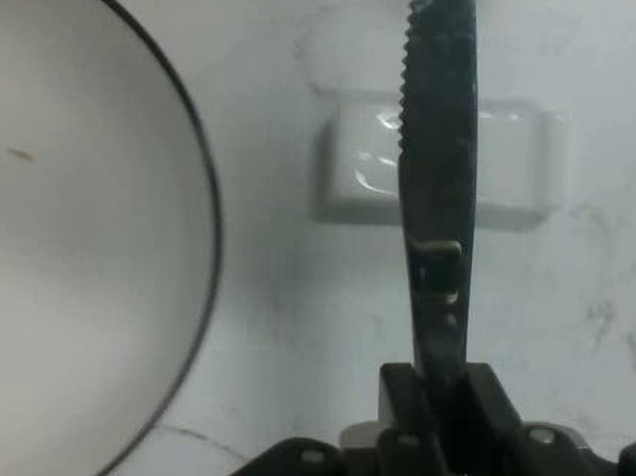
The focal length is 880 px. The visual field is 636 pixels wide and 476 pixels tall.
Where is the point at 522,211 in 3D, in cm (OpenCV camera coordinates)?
(6.3, -0.8, 27.4)

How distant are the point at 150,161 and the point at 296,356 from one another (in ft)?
0.26

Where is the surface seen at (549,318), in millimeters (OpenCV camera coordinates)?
(74, 26, 283)

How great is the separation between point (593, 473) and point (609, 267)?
169mm

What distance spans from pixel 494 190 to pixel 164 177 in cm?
10.3

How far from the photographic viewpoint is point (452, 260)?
0.564ft

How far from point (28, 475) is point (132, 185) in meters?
0.10

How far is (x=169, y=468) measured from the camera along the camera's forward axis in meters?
0.27

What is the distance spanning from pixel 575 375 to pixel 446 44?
0.15 metres

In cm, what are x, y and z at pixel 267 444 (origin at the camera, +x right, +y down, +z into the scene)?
(-1.6, 6.6, 27.6)

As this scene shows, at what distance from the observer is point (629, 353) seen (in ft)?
0.93

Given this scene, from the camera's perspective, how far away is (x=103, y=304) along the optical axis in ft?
0.91

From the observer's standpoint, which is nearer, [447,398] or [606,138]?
[447,398]

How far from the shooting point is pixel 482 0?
291 millimetres

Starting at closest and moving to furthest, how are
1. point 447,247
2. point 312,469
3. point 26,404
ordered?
1. point 312,469
2. point 447,247
3. point 26,404

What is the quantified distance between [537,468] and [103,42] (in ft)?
0.67

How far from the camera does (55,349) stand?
27.5cm

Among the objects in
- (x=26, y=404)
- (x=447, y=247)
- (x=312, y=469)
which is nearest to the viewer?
(x=312, y=469)

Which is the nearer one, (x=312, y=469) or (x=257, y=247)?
(x=312, y=469)

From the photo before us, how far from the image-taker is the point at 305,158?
0.28 m

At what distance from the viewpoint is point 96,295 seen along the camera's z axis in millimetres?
277

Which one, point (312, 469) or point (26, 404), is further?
point (26, 404)

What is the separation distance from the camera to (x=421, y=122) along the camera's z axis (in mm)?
168
